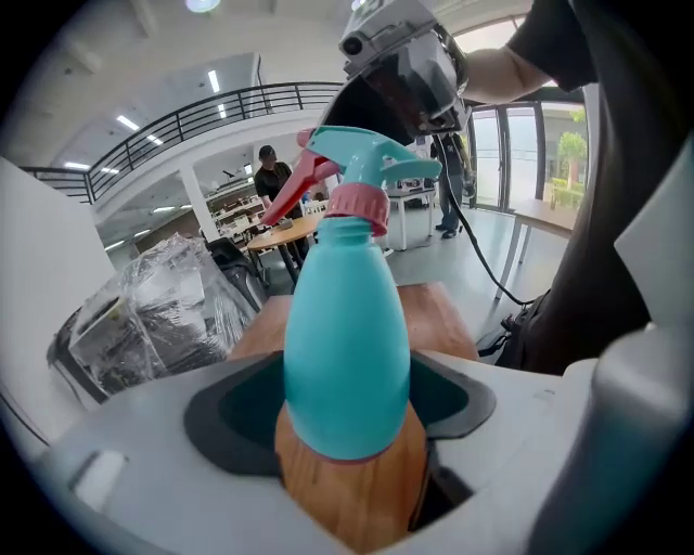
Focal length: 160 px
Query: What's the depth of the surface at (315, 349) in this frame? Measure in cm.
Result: 6.2 centimeters
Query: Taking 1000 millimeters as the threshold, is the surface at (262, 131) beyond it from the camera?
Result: yep
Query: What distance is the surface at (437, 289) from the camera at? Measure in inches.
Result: 17.0 inches
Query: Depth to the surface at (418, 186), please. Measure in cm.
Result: 219.1 centimeters
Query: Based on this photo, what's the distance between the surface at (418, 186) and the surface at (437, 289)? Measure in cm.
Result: 236.4 centimeters
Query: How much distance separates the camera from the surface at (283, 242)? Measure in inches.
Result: 48.6 inches
